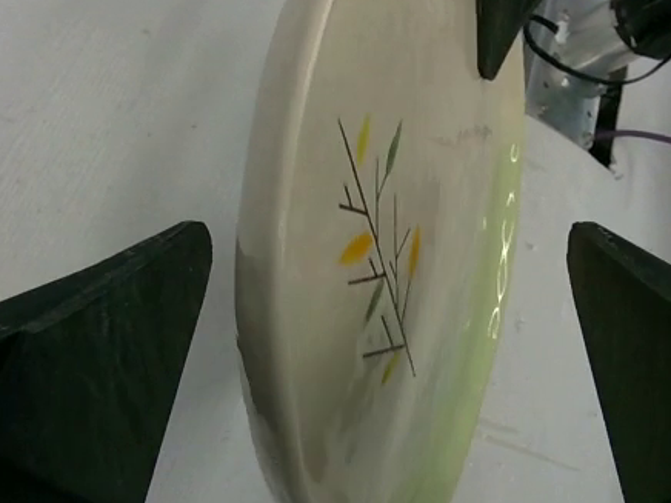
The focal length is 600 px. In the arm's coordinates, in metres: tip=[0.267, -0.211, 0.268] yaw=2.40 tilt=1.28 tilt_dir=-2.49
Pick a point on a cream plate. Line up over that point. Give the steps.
Cream plate: pixel (377, 223)
Going straight down, the gripper lands at: (369, 243)
Gap right in the image: about 0.005 m
Gap up in the image: about 0.007 m
Image right, in the arm's axes = (cos(yaw), sin(yaw)) = (cos(2.40), sin(2.40)) = (-0.737, 0.675)
Image up, in the arm's axes = (-sin(yaw), cos(yaw)) = (-0.675, -0.737)
Move = gap right * image right + gap up * image up = 0.005 * (-0.737, 0.675) + 0.007 * (-0.675, -0.737) = (-0.008, -0.002) m
Target = tip + move = (0.267, -0.211) + (-0.008, -0.002) = (0.259, -0.213) m
Length of the move = sqrt((-0.008)^2 + (-0.002)^2) = 0.008 m
Lined up before the move (within 0.02 m)? 0.008 < 0.02, so yes
